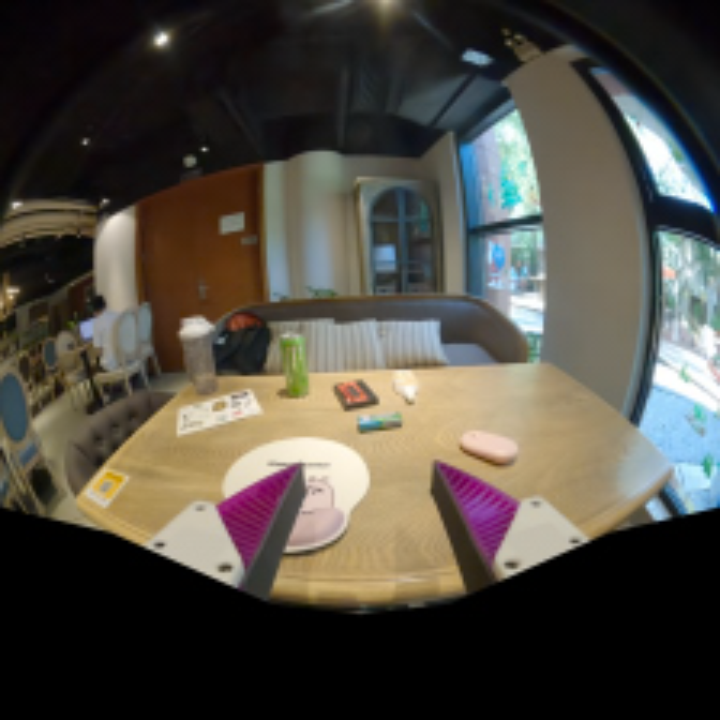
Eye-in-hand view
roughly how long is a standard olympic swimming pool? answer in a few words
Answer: about 50 metres
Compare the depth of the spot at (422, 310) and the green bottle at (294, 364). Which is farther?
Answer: the spot at (422, 310)
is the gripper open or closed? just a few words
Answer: it's open
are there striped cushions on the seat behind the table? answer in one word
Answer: yes
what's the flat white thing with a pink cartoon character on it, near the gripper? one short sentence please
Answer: it looks like a mouse pad with a wrist rest.
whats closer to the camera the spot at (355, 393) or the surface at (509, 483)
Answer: the surface at (509, 483)
